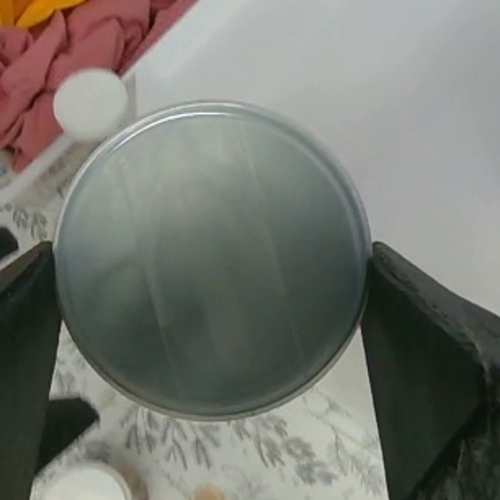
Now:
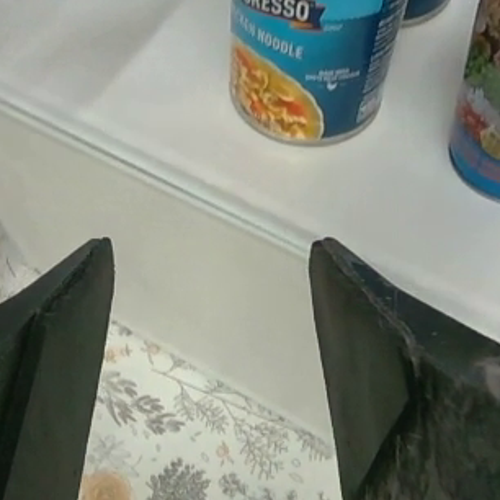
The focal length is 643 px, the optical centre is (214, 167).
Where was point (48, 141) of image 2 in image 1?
hidden
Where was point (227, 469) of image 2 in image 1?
out of view
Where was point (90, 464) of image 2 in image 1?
out of view
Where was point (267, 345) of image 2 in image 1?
hidden
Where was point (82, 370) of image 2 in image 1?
on the gripper
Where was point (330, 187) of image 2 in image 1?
out of view
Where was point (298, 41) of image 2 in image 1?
out of view
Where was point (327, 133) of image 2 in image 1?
out of view
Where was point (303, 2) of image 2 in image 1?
out of view
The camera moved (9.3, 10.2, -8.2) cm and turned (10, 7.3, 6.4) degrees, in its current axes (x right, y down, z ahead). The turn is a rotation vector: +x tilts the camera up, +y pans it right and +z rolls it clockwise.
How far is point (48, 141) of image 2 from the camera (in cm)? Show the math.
In image 1: hidden, so can't triangulate
Estimated depth ≈ 35.7 cm
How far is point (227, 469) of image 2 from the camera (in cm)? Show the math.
In image 1: out of view, so can't triangulate
Estimated depth ≈ 52.5 cm
